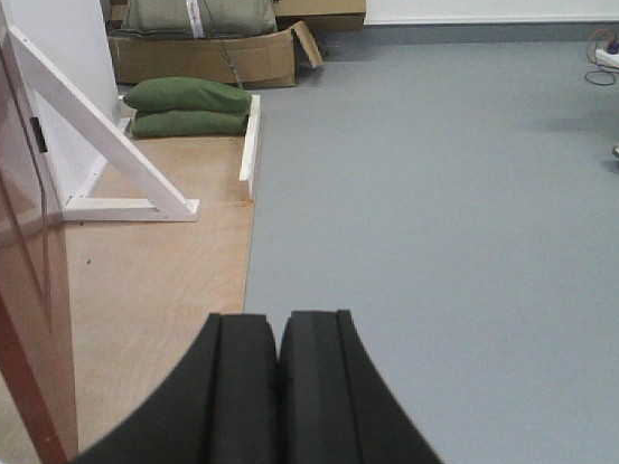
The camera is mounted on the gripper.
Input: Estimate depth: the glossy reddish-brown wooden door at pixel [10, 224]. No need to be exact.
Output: 0.8 m
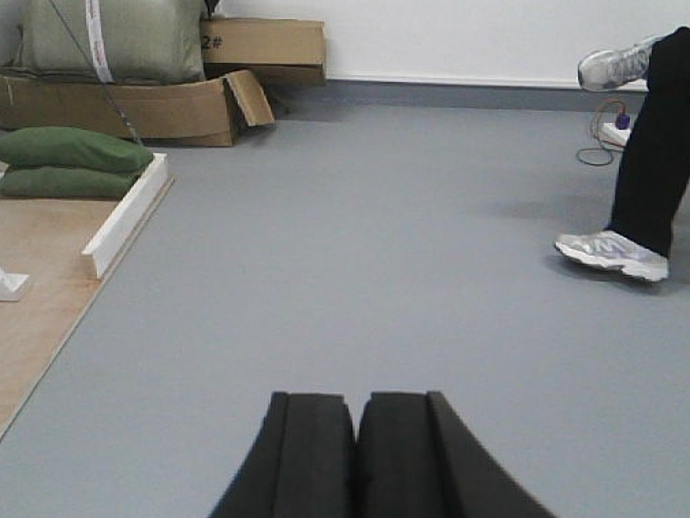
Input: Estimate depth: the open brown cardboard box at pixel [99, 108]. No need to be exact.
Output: 2.5 m
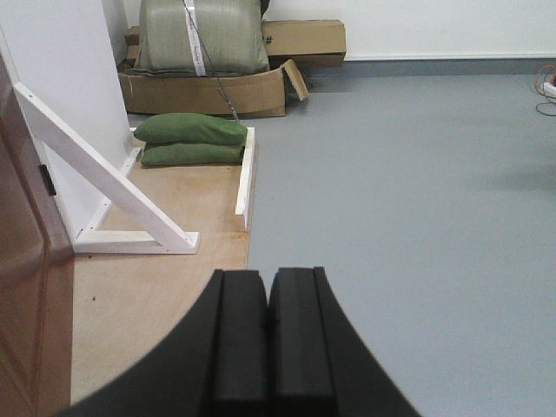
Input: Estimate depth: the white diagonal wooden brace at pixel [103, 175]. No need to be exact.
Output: 1.3 m
